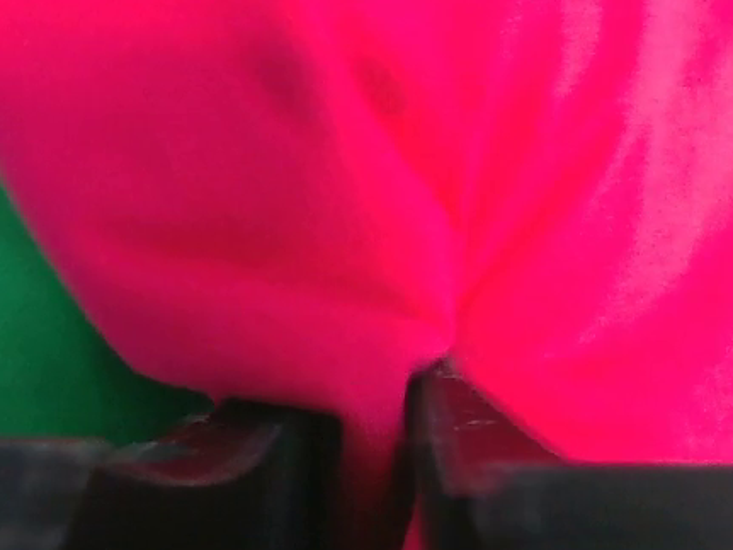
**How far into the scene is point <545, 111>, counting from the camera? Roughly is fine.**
It's roughly 6 inches from the lens.

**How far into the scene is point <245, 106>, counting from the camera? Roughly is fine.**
It's roughly 5 inches from the lens.

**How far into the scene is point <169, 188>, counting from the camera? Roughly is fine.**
It's roughly 5 inches from the lens.

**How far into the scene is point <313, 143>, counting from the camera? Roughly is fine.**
It's roughly 5 inches from the lens.

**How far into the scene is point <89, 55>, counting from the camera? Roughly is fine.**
It's roughly 5 inches from the lens.

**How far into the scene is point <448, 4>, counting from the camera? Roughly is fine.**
It's roughly 6 inches from the lens.

